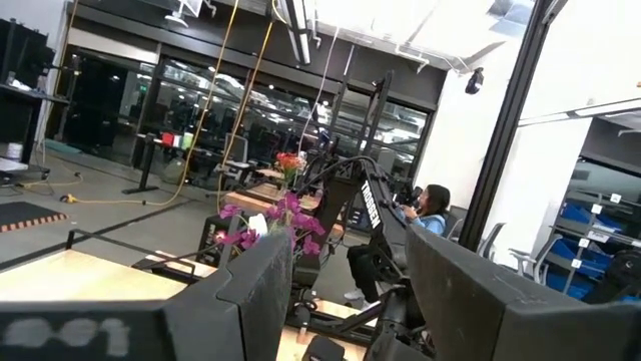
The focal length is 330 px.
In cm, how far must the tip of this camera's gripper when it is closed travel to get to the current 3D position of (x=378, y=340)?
33.1

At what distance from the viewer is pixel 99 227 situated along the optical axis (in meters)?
2.797

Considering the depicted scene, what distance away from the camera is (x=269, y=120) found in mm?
4593

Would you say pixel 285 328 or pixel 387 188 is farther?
pixel 285 328

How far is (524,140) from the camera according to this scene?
3.957m

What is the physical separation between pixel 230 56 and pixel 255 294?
4.956 metres

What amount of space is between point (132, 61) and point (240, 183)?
2443mm

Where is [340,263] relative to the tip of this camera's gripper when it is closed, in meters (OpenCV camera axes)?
(0.176, 0.828, 3.343)

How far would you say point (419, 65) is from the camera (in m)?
4.838

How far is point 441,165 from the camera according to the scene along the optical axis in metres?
4.606

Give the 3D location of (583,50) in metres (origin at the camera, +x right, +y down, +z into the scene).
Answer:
(2.604, -1.324, 3.200)

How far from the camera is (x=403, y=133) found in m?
4.895

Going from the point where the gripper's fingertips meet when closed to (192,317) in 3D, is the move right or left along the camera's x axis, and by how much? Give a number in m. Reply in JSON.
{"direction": "left", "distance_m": 0.027}

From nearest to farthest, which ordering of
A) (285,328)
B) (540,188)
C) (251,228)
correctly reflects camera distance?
(251,228), (285,328), (540,188)

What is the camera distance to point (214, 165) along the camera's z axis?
4.340m

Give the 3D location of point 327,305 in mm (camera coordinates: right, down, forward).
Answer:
(12, 339, 901)

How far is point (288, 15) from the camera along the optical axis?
287.1 cm

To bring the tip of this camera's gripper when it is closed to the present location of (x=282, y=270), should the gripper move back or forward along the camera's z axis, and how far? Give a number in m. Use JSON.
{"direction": "back", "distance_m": 0.022}

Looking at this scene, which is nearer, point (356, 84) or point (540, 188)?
point (540, 188)

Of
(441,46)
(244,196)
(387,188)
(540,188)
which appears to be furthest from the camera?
(441,46)

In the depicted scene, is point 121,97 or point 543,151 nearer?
point 543,151

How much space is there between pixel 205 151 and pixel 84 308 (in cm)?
455.4

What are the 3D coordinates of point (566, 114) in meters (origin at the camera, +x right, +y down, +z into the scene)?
(2.493, -0.701, 3.279)

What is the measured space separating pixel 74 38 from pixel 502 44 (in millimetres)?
5674

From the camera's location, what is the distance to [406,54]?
15.125 feet

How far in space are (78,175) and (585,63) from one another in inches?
228.62

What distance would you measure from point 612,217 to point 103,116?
6911mm
